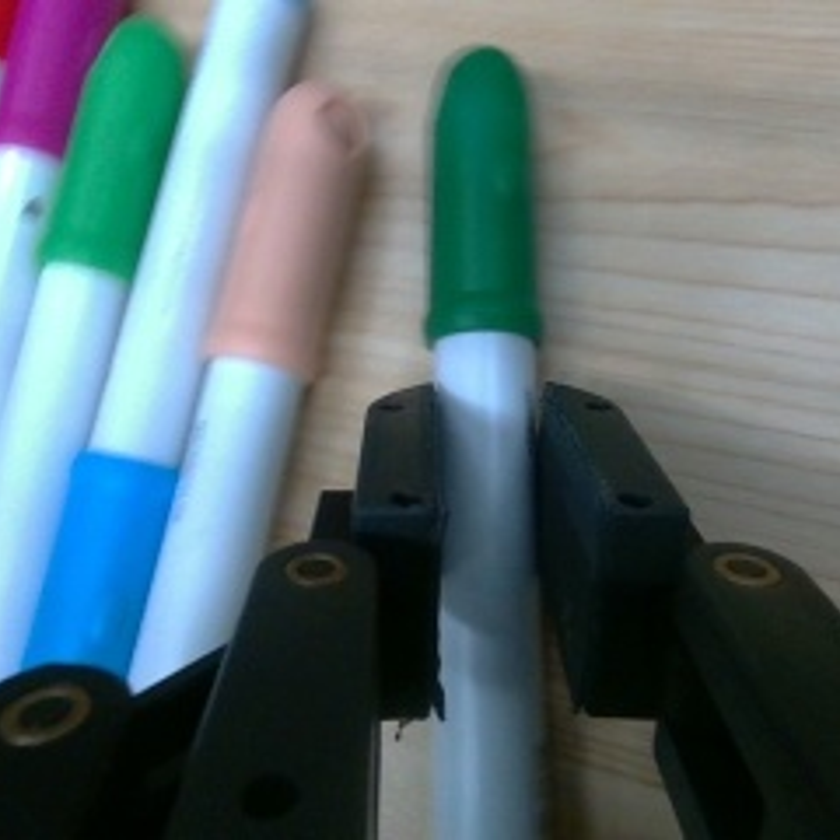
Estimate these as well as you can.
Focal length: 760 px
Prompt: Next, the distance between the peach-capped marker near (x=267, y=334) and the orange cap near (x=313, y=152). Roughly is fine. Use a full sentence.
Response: The Euclidean distance from the peach-capped marker near (x=267, y=334) to the orange cap near (x=313, y=152) measures 0.03 m.

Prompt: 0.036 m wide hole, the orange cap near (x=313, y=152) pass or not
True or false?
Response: True

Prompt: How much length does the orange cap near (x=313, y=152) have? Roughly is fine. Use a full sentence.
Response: The real-world length of the orange cap near (x=313, y=152) comes to approximately 0.04 m.

